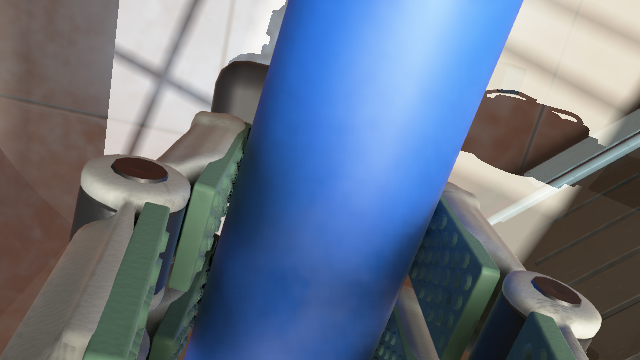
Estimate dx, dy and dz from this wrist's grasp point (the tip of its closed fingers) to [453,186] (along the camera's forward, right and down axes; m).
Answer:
(0.005, 0.034, -0.020)

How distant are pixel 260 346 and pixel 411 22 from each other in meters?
0.070

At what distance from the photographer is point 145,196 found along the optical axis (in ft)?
0.260

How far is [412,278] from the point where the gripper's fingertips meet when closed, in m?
0.023

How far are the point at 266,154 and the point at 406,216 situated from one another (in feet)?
0.097

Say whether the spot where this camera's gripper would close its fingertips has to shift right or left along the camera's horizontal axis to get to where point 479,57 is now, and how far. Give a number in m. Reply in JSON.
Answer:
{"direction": "right", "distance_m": 0.031}

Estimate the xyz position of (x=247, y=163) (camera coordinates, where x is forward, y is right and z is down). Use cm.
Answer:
(11.6, -1.5, -0.3)

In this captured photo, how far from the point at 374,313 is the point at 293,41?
5.8cm

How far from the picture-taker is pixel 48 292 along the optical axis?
63 mm

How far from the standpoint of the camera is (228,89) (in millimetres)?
265

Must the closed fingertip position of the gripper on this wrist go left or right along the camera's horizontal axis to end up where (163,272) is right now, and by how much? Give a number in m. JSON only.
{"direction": "left", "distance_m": 0.022}

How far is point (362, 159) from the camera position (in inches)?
3.99

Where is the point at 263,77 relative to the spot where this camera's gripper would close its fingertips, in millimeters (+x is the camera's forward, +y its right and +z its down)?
(138, -24, -69)

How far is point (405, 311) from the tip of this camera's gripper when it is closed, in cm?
2.6

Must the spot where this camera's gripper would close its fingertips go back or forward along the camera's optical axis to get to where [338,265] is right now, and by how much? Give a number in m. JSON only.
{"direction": "back", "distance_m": 0.018}

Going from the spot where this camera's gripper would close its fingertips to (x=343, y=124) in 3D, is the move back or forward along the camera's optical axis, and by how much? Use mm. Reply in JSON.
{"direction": "back", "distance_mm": 27}

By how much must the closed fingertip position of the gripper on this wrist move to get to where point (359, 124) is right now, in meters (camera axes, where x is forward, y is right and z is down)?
(-0.028, 0.009, -0.031)

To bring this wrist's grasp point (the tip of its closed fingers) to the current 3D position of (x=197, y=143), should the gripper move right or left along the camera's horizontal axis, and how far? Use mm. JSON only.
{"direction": "left", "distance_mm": 21}

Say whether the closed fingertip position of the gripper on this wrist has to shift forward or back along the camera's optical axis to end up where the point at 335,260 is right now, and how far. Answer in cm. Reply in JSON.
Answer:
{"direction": "back", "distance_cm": 1.9}

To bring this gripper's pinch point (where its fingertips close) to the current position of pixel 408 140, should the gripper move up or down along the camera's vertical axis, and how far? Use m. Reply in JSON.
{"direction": "up", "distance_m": 0.028}
